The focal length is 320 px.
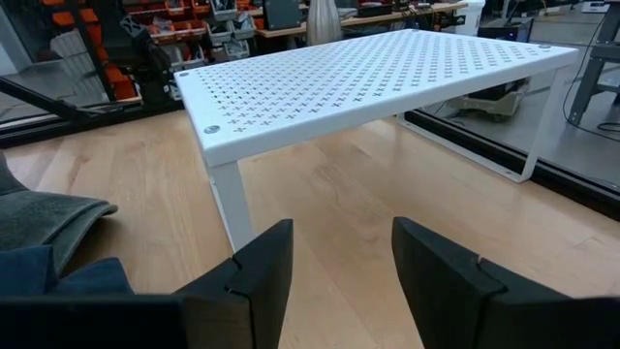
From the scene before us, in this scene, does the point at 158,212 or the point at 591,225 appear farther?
the point at 158,212

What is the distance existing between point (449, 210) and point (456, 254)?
0.265 meters

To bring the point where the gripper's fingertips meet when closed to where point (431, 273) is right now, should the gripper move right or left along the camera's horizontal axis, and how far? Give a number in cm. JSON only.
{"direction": "right", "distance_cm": 1.9}

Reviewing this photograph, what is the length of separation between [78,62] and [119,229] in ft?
8.383

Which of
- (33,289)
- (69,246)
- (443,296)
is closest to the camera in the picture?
(443,296)

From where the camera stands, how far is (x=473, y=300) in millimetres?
61

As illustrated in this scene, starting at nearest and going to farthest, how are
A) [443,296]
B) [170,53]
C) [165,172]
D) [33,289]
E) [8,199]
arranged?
[443,296], [33,289], [8,199], [165,172], [170,53]

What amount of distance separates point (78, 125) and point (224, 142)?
599 mm

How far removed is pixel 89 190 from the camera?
16.17 inches

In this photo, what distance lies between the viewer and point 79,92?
2.335 m

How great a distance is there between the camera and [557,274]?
24.1 centimetres

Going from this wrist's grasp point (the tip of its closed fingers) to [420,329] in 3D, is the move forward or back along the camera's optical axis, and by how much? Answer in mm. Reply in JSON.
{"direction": "back", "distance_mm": 24}

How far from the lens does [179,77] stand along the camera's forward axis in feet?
1.022

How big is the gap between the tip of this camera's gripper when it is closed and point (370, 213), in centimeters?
22.3

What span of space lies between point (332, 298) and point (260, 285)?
0.196 m

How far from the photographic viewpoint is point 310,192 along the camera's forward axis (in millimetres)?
366

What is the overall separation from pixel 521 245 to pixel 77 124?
0.738m

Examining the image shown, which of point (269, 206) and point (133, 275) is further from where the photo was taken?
point (269, 206)

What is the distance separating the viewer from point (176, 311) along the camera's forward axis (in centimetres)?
3.4

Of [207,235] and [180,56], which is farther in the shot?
[180,56]

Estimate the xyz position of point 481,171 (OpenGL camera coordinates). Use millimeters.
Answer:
(205, 6, -374)

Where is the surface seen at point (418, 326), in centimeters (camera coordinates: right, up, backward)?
(2.9, -4.1, -8.5)

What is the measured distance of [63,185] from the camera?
0.427 metres

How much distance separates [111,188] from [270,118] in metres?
0.325

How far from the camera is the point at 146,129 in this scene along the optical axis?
0.578 m

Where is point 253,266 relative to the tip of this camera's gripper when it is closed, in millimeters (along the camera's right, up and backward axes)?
(-23, -1, 40)

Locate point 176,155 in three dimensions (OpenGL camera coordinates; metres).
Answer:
(-0.205, 0.031, -0.474)
